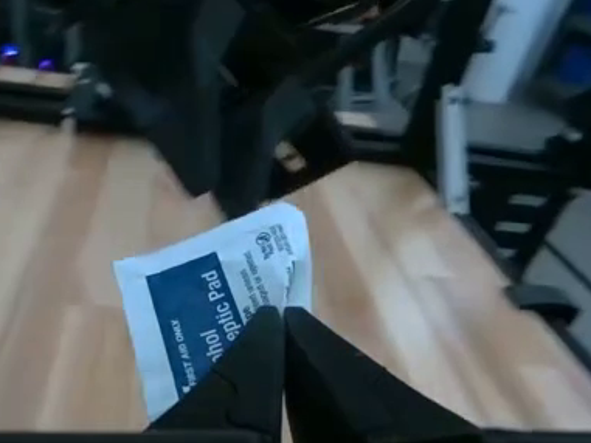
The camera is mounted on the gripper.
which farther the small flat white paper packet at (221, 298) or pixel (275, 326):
small flat white paper packet at (221, 298)
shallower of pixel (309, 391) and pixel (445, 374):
pixel (309, 391)
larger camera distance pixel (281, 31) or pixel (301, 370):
pixel (281, 31)
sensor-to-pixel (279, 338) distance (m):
0.088
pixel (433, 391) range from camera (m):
0.324
